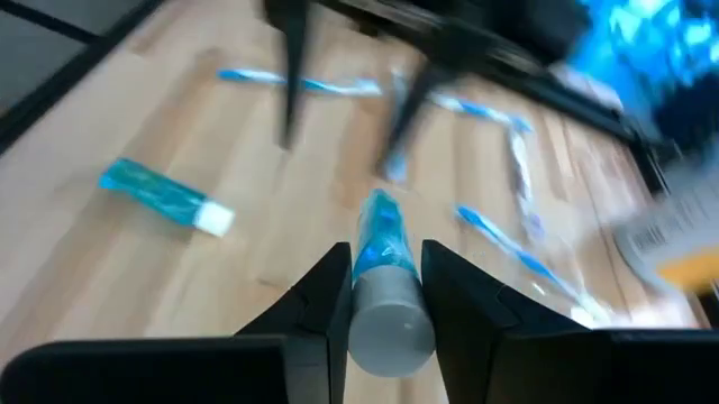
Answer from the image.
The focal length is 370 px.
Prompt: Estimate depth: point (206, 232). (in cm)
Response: 27.7 cm

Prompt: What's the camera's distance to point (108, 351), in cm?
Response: 3.5 cm

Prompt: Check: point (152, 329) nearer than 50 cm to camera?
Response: yep

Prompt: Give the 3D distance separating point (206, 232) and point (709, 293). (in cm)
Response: 59.1 cm

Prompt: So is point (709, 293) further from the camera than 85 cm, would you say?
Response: nope

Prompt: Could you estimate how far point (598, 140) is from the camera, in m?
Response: 0.599 m

